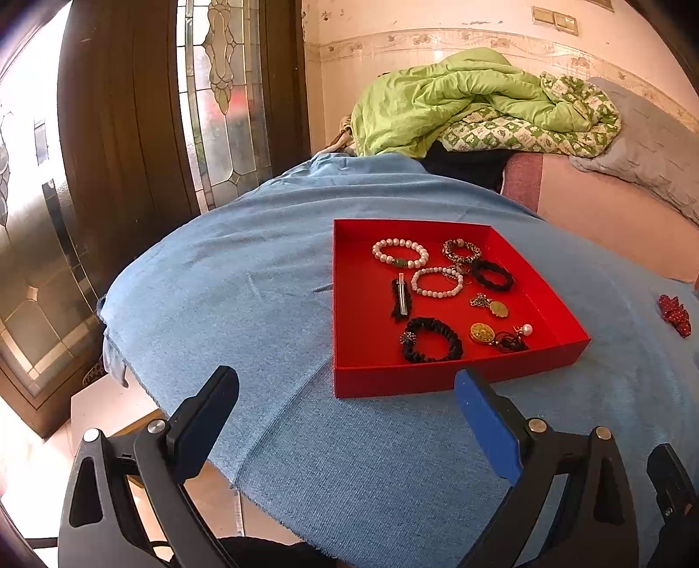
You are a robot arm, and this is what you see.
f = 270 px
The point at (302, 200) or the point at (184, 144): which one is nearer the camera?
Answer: I'd say the point at (302, 200).
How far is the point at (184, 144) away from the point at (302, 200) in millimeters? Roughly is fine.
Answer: About 569 mm apart.
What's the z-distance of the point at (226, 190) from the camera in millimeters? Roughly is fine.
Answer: The camera is 889 mm from the point at (226, 190).
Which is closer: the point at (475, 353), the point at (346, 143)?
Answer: It looks like the point at (475, 353) is nearer.
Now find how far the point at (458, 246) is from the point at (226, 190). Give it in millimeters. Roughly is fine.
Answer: Looks like 872 mm.
